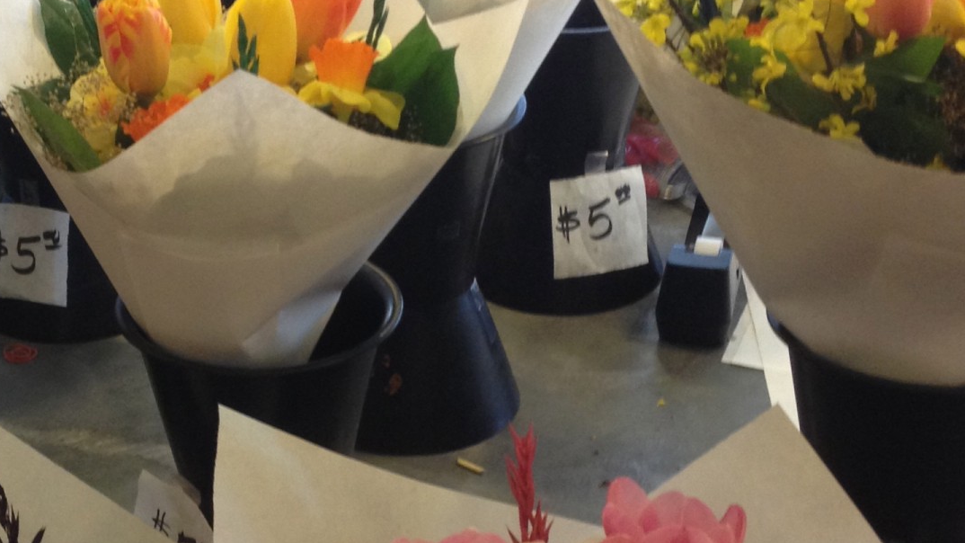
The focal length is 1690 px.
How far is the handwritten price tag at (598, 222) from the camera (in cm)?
163.7
